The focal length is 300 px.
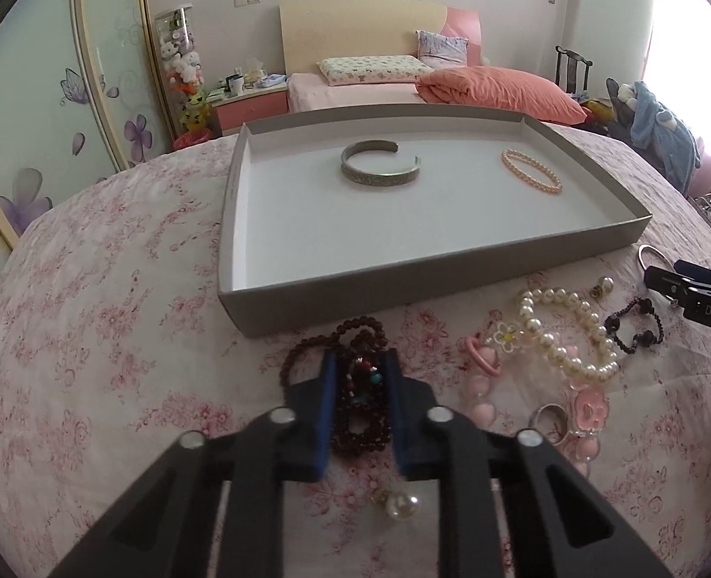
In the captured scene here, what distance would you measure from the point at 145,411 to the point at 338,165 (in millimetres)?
218

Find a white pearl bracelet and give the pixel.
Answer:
(571, 329)

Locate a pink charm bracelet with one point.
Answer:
[483, 388]

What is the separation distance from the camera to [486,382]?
11.2 centimetres

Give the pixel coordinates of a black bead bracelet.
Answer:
[634, 327]

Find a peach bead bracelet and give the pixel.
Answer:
[532,177]

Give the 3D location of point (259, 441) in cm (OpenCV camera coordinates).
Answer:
(-2.5, 3.9, 6.6)

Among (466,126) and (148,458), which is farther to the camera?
(466,126)

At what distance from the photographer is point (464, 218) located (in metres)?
0.187

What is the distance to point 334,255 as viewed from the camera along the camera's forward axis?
0.547 ft

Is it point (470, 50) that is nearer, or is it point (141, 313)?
point (141, 313)

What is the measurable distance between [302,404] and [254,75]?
2045 millimetres

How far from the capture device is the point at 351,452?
10.4 centimetres

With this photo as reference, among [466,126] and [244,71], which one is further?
[244,71]

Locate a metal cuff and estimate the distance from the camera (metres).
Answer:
[380, 163], 0.230 metres

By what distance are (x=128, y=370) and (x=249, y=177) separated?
0.567 feet

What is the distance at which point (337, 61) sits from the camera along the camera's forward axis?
1.435m

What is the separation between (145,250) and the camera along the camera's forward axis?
0.178 metres

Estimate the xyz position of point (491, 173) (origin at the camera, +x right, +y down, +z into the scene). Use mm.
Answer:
(118, -100, 226)

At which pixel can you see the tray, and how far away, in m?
(411, 281), 0.128 m

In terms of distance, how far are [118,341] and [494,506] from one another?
189 mm

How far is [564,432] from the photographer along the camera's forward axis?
99 mm

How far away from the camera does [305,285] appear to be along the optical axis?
4.43 inches
